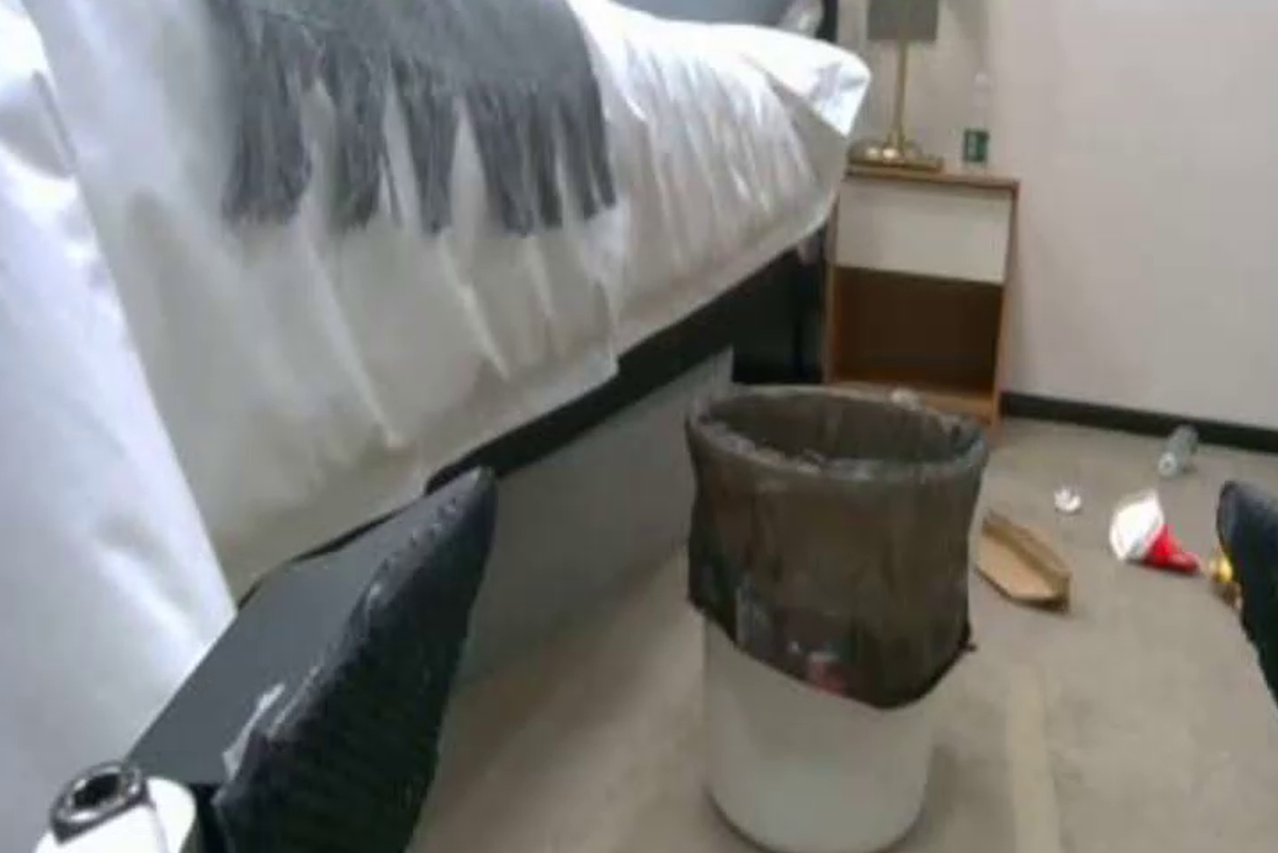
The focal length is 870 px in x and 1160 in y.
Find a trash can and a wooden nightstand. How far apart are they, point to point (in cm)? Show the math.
Trash can: at (835, 495), depth ≈ 61.0 cm
Wooden nightstand: at (924, 243), depth ≈ 176.4 cm
Gap in the image plane ≈ 47.6 cm
Depth gap = 176.4 − 61.0 = 115.4 cm
Total distance = √(gap in the image plane² + depth gap²) = √(47.6² + 115.4²) = 124.8 cm
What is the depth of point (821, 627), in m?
0.627
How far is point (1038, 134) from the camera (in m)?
1.944
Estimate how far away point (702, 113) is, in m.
1.097
